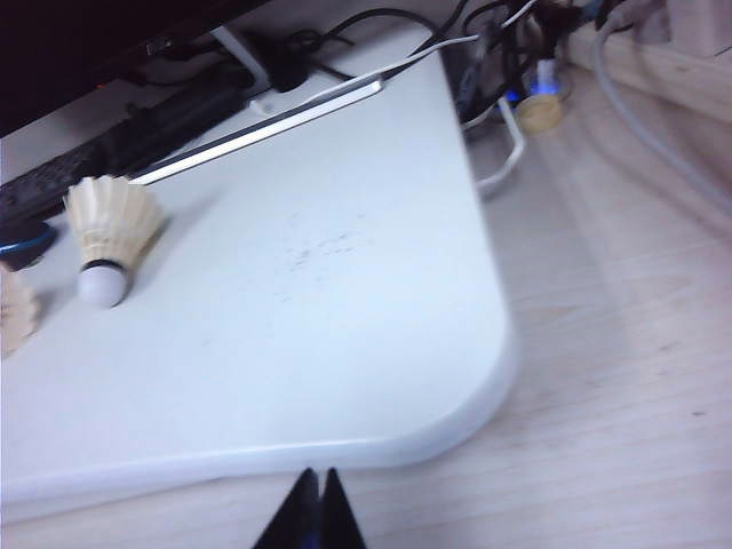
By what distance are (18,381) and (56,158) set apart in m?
0.377

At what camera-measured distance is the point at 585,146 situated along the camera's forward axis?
13.86 inches

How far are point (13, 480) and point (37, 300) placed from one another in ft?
0.606

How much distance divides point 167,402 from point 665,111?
345 mm

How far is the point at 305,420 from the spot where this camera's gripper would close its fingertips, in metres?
0.107

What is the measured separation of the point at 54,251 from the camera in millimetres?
458

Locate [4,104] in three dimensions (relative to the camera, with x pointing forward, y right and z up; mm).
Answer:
(490, -348, 159)

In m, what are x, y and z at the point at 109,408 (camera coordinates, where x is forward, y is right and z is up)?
(0.257, -0.129, -0.067)

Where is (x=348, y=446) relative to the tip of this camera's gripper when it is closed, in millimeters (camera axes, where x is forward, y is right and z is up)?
(90, 0, -25)

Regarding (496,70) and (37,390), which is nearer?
(37,390)

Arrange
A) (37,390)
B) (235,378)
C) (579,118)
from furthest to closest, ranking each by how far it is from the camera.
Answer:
1. (579,118)
2. (37,390)
3. (235,378)

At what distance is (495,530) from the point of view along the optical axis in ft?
0.649

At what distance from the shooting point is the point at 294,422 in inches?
7.93

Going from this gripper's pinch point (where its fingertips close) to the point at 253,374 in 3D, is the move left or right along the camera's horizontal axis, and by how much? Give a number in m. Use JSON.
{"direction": "left", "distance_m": 0.044}

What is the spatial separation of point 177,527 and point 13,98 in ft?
1.440

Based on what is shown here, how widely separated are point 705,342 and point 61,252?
1.540 ft

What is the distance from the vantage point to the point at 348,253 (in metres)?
0.269

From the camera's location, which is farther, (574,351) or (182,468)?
(574,351)

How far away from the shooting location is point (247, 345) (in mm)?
248

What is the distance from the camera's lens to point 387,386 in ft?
0.642

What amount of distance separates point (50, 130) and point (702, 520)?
0.699m

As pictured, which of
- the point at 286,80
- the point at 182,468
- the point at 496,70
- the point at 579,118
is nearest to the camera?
the point at 182,468

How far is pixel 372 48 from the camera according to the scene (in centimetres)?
50.2

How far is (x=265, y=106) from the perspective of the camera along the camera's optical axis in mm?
509

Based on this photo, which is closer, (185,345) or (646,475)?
(646,475)

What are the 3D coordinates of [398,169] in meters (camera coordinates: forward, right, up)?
(0.311, 0.016, 0.062)

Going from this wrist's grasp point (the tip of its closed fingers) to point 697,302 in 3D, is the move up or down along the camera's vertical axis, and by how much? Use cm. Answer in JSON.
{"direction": "up", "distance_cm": 2.4}
